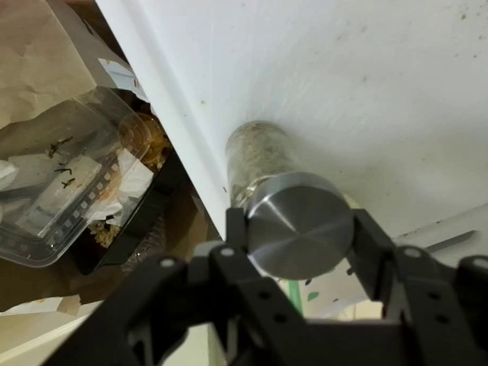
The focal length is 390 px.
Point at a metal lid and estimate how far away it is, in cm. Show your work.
Location: (299, 214)
Opposite edges: (300, 172), (300, 279)
Span in the image = 279 - 172 = 107 px
True span ≈ 4.2 cm
Distance from the camera = focal length × true span / span in the image = 390 × 4.2 / 107 = 15.3 cm
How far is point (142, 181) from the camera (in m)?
0.47
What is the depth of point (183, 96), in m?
0.23
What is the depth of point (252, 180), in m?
0.18
